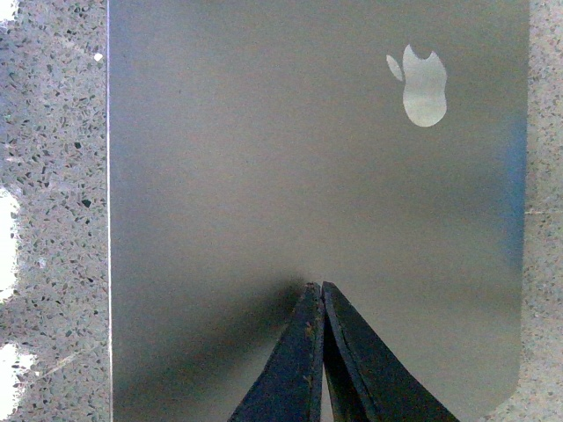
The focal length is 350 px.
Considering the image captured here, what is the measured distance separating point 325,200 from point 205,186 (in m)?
0.038

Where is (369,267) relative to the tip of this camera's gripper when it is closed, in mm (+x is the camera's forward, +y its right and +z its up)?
(16, 21, 5)

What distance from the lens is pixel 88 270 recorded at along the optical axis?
0.513ft

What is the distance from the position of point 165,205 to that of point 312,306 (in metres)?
0.042

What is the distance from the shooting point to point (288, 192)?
100 millimetres

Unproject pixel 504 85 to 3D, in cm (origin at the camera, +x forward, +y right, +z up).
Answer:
(18.9, 12.1, 7.1)

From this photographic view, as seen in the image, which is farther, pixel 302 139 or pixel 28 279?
pixel 28 279

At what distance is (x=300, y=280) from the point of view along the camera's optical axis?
103 millimetres

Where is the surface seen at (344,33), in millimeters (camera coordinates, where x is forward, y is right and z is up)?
(109, 19, 57)

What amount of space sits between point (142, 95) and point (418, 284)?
11.1 cm

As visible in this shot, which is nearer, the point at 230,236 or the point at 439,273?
the point at 230,236

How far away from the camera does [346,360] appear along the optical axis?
2.84 inches

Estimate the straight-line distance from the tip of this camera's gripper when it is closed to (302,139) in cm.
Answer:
4.5

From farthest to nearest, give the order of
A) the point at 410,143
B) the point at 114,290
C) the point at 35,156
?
1. the point at 35,156
2. the point at 410,143
3. the point at 114,290

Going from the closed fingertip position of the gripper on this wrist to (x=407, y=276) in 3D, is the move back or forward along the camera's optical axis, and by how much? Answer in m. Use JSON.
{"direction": "forward", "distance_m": 0.027}

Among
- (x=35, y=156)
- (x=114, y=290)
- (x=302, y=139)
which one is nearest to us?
(x=114, y=290)

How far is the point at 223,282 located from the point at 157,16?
0.218ft

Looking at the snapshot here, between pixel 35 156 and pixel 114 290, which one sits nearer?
pixel 114 290

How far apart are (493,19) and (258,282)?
188mm

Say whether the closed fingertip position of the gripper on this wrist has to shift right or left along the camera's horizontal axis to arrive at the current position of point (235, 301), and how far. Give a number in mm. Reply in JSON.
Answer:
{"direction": "left", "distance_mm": 20}

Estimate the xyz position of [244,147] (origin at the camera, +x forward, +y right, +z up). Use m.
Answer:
(0.094, -0.010, 0.018)

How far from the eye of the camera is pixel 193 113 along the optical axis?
8.7 centimetres

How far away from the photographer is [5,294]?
0.150 meters

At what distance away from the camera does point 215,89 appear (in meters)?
0.089

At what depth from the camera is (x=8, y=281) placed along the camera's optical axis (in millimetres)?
150

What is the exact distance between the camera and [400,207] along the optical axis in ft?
0.407
